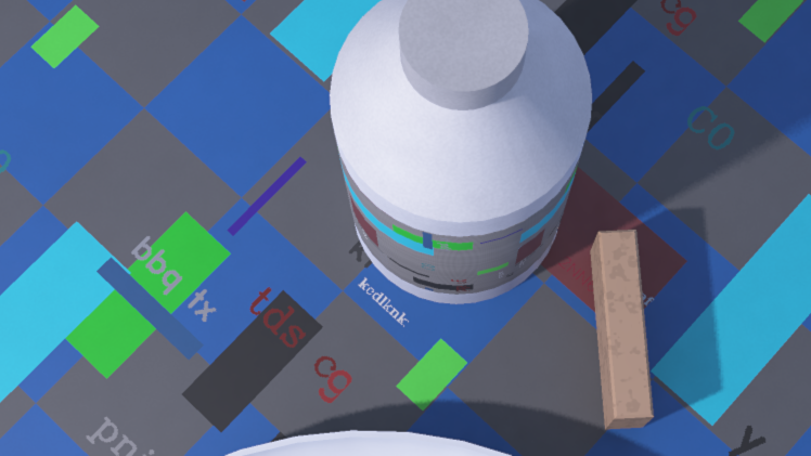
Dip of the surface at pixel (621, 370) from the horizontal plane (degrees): 0
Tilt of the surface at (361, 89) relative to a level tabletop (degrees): 54
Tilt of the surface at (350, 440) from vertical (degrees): 14
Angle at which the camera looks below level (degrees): 75
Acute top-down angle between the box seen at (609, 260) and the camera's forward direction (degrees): 2
